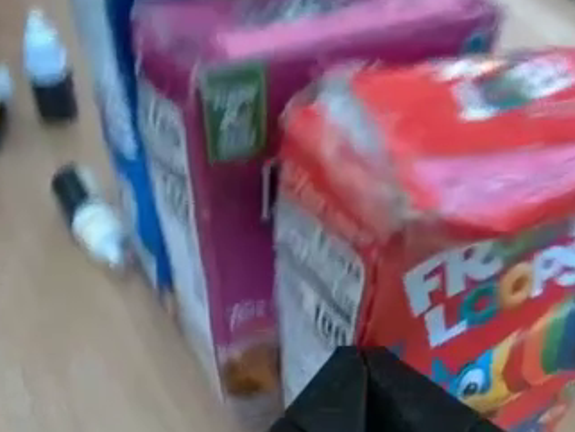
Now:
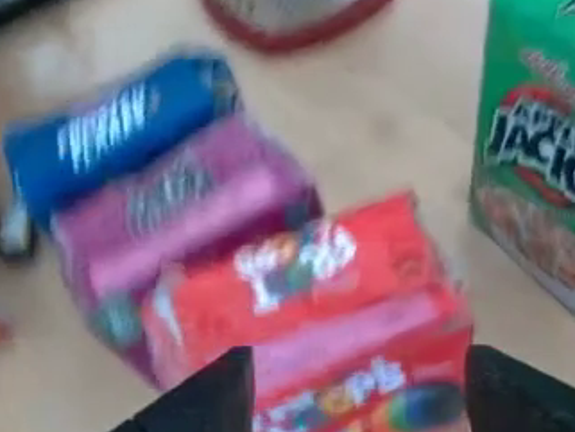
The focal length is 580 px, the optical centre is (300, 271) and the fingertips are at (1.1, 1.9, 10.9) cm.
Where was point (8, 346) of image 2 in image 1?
out of view
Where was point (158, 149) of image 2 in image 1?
out of view
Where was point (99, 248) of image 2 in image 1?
[223, 22]
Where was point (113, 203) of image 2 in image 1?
[221, 2]
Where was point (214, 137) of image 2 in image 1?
out of view
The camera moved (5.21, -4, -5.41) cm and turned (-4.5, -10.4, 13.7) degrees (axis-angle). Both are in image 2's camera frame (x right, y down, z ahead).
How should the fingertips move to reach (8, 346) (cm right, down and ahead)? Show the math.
Match in image 1: out of view, so can't triangulate
Depth by eye ≈ 29.9 cm
Right of the camera ≈ -15.2 cm
Down from the camera ≈ 3.9 cm
From the fingertips = (right, down, depth) − fingertips = (-15.2, 3.9, 29.9) − (1.1, 1.9, 10.9) = (-16.3, 2.0, 19.0) cm
Would closing now pinch that exact spot? no
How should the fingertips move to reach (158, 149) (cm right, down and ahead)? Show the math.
Match in image 1: out of view, so can't triangulate
Depth by eye ≈ 17.9 cm
Right of the camera = (x − centre x) × depth / focal length = (158 − 300) × 17.9 / 580 = -4.4 cm
Down from the camera = (y − centre y) × depth / focal length = (149 − 271) × 17.9 / 580 = -3.8 cm
From the fingertips = (right, down, depth) − fingertips = (-4.4, -3.8, 17.9) − (1.1, 1.9, 10.9) = (-5.5, -5.7, 7.0) cm
Would closing now pinch that exact spot? no
